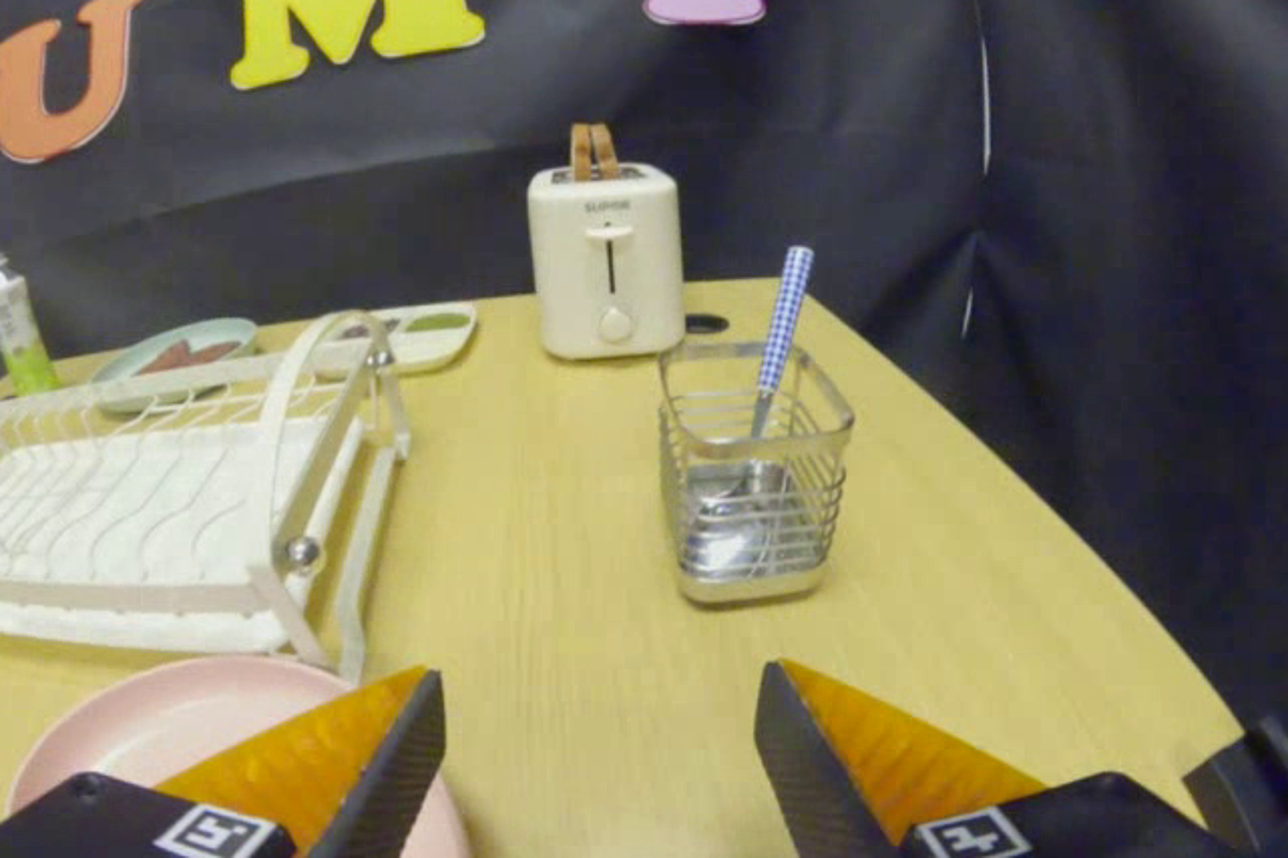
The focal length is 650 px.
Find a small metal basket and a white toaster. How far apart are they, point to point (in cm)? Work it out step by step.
Small metal basket: at (746, 465), depth ~ 26.5 cm
White toaster: at (603, 218), depth ~ 47.8 cm
Gap in the image plane ~ 21.3 cm
Depth gap = 47.8 - 26.5 = 21.3 cm
Distance = sqrt(gap in the image plane**2 + depth gap**2) = sqrt(21.3**2 + 21.3**2) = 30.1 cm
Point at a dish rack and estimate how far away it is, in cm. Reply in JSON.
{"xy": [113, 515], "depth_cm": 34.9}
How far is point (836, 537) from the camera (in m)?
0.321
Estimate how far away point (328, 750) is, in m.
0.098
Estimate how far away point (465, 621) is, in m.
0.289
